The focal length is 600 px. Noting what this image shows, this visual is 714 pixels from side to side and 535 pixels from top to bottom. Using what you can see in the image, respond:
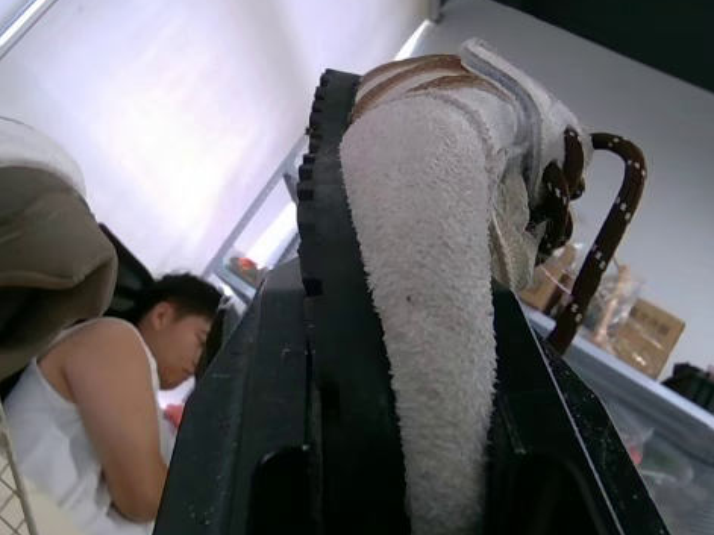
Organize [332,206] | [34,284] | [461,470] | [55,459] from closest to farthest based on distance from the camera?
[461,470] < [332,206] < [34,284] < [55,459]

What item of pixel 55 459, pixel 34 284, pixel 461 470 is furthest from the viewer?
pixel 55 459

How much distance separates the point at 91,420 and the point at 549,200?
1012 mm

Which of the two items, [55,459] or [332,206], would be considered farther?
[55,459]

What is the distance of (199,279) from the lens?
4.227 feet

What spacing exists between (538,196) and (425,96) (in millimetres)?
46

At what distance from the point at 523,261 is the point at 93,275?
7.38 inches

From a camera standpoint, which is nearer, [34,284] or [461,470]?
[461,470]

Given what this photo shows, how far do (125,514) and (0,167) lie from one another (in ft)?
2.987

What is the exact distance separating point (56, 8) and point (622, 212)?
1202mm

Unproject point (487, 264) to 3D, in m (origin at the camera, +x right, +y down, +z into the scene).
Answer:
(0.014, -0.001, 0.068)

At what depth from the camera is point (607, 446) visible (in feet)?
0.208

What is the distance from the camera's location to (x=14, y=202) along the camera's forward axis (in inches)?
8.69

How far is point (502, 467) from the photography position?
59 millimetres

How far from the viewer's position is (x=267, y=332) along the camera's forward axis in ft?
0.224

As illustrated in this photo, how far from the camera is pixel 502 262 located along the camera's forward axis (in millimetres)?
102

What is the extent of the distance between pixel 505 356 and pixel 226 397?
0.102 ft

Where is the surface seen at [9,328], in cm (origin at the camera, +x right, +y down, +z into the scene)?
(-14.4, 2.5, 23.9)

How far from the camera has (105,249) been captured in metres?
0.237

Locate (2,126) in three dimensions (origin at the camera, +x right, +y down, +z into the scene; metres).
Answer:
(-0.151, -0.060, 0.240)

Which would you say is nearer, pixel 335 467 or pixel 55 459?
pixel 335 467

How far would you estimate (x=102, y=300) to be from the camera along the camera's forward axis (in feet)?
0.809

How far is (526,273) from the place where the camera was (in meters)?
0.114
